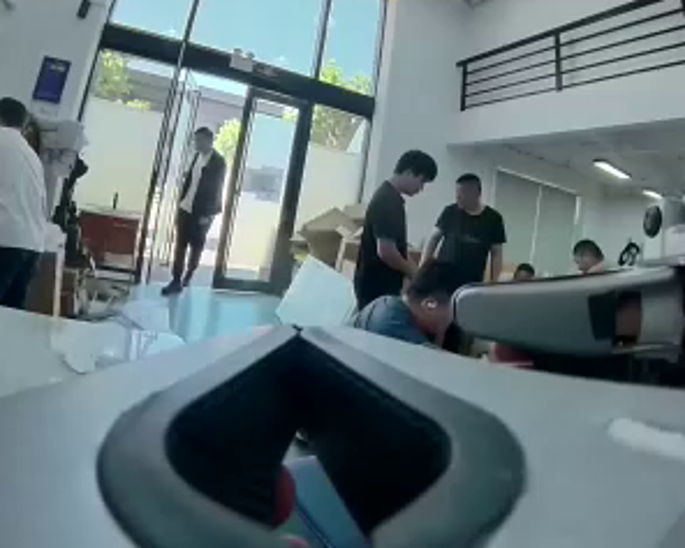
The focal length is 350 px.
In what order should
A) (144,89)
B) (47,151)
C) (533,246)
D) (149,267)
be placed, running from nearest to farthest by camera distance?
(47,151) → (144,89) → (149,267) → (533,246)

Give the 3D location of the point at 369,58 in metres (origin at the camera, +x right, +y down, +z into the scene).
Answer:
(0.429, -2.795, 4.026)

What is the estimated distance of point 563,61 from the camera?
319.9cm

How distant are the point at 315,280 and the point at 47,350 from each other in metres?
2.540

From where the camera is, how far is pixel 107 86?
270.8 cm

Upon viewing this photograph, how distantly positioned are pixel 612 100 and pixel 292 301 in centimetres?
378.1

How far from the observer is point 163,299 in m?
3.187

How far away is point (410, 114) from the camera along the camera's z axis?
4226mm

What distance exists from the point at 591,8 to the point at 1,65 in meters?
6.231

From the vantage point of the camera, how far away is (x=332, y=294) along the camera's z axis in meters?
2.921

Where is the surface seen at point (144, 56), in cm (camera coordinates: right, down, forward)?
(-206.0, -215.6, 275.2)

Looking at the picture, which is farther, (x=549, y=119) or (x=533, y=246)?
(x=533, y=246)

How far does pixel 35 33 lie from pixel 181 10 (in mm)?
1589

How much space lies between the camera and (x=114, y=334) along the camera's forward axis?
0.918 m

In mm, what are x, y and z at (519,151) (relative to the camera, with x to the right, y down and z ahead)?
(3013, -1869, 5363)

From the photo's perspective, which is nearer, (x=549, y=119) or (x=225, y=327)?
(x=225, y=327)

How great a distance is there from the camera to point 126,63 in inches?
106.90

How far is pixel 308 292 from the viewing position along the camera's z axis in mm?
3198

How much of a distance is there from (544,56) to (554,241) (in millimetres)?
3989

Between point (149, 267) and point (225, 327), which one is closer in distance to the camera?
point (225, 327)

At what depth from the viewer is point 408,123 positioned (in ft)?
13.935

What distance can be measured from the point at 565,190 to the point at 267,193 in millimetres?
5835

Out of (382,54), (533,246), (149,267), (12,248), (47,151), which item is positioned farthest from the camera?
(533,246)
